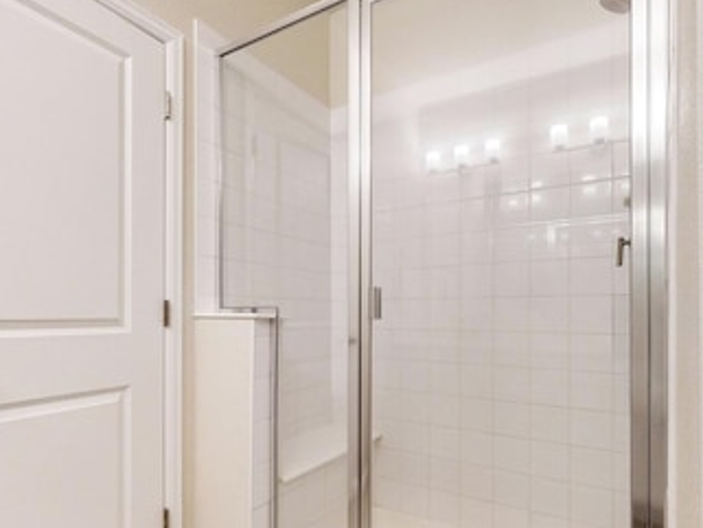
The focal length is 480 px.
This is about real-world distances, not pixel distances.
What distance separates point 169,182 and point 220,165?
0.77 ft

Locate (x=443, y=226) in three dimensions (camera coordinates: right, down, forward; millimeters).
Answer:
(330, -124, 1774)

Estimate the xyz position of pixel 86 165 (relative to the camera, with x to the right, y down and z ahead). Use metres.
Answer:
(-0.72, -0.26, 1.32)

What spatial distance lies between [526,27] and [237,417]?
1.55 m

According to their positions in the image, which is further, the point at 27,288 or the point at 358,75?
the point at 358,75

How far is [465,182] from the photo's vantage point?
5.91ft

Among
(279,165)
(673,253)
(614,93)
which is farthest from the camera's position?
(279,165)

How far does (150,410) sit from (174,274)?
1.42 feet

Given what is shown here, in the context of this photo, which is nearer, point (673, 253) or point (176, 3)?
point (673, 253)

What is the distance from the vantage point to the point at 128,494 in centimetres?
135

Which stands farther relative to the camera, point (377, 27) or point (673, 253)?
point (377, 27)

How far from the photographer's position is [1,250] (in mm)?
1131

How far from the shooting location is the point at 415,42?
5.50 ft

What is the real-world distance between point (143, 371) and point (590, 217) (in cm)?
146

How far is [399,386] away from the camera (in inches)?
65.7

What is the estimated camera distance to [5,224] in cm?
115

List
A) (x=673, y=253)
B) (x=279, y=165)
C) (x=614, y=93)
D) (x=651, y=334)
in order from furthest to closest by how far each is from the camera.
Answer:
(x=279, y=165) → (x=614, y=93) → (x=651, y=334) → (x=673, y=253)

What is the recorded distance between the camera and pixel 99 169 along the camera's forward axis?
4.44 feet

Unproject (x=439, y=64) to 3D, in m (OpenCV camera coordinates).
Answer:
(0.30, -0.68, 1.76)

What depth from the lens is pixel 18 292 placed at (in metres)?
1.16

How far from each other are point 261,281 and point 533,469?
118 centimetres

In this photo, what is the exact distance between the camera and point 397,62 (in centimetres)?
167

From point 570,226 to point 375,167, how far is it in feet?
2.17
